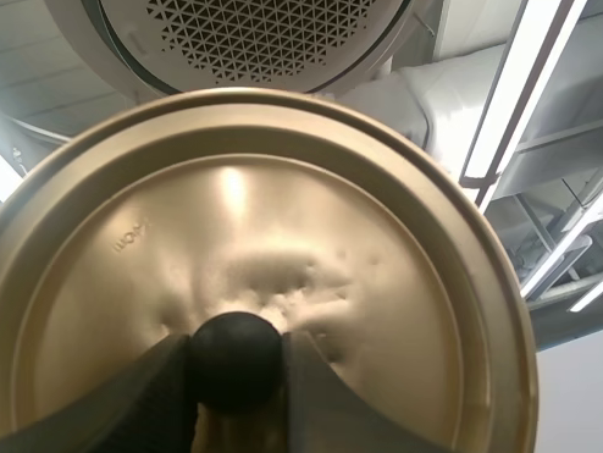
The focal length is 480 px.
the surface at x=431, y=131 depth (from camera): 1.89 m
the surface at x=599, y=452 z-depth: 0.43 m
the surface at x=449, y=36 depth from viewpoint: 2.00 m
